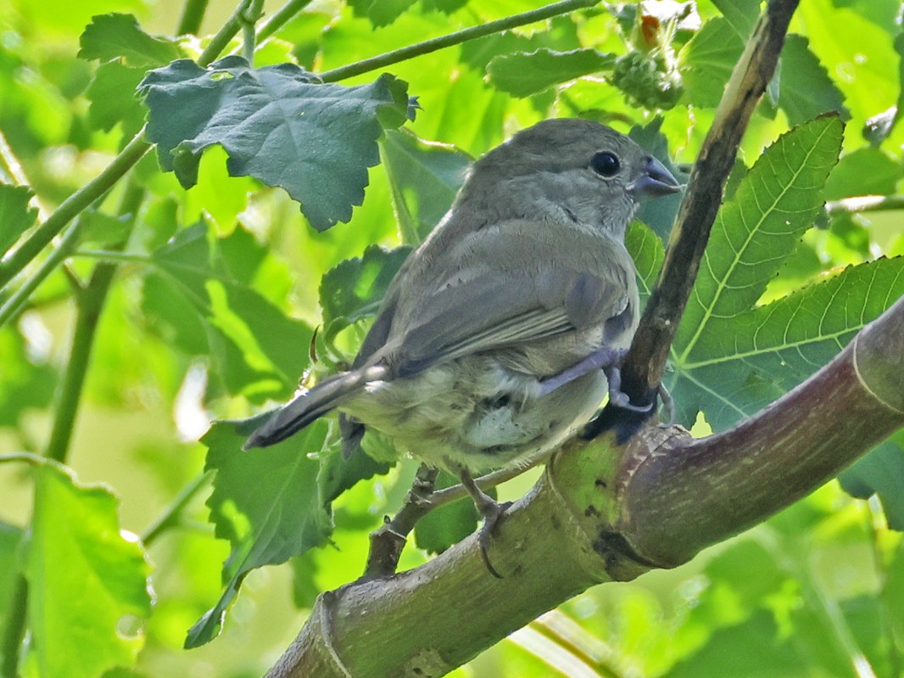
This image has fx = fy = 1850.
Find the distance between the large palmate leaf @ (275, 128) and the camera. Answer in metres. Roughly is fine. Measured from the camera, the large palmate leaf @ (275, 128) is 0.38 m away.
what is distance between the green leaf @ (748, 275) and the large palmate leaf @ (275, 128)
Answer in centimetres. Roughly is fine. The large palmate leaf @ (275, 128) lies at a distance from the green leaf @ (748, 275) of about 11 cm.
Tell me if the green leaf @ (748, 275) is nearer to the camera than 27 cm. no
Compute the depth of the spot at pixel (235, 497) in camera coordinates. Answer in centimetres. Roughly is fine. The spot at pixel (235, 497) appears at a camera distance of 46 cm.
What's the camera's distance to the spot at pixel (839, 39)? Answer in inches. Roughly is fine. The spot at pixel (839, 39) sits 19 in from the camera.
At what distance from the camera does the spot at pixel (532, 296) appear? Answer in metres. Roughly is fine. Along the camera's viewing axis, the spot at pixel (532, 296) is 0.50 m out.
